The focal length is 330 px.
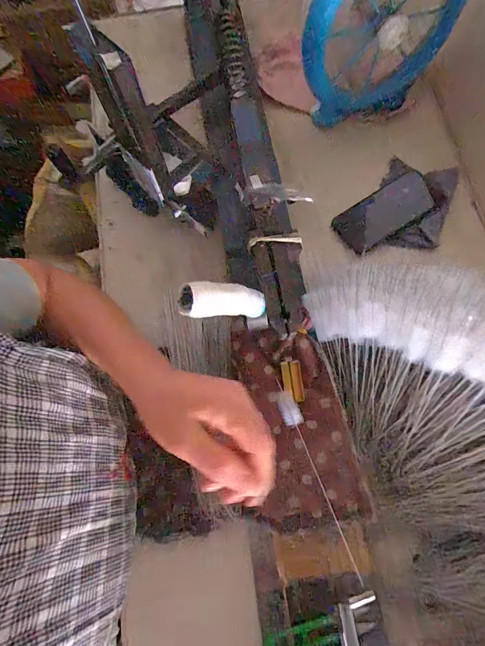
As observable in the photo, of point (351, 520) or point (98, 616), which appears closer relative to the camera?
point (98, 616)

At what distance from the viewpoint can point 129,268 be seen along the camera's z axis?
569mm

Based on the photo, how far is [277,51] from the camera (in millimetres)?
591

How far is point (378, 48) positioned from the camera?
472mm

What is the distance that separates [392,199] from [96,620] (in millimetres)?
607

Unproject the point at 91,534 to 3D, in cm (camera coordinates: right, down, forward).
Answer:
(-11.7, 16.4, 25.9)

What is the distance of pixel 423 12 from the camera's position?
480mm

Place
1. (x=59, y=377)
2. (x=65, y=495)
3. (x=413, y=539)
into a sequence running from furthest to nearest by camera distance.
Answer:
(x=413, y=539)
(x=59, y=377)
(x=65, y=495)

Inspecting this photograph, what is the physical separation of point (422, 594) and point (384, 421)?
0.658 feet

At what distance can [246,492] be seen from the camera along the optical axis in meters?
0.229

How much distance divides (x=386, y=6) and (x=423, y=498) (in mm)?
650

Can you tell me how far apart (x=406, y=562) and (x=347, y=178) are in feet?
2.401

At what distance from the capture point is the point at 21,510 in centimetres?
21.4

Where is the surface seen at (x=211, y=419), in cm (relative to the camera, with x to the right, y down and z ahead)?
(-2.1, 6.7, 23.2)

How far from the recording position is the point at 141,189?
0.474 meters

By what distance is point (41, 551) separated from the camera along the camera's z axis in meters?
0.219

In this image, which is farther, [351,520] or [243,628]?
[243,628]

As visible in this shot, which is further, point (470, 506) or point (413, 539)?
point (413, 539)

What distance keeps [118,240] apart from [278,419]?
39.0 centimetres

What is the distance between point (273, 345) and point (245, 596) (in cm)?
33.3

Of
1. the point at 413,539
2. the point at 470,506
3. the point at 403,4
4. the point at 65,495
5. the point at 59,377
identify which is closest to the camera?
the point at 65,495

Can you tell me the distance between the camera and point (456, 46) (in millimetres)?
526

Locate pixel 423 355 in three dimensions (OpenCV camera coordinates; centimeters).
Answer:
(18.2, 3.3, 33.7)
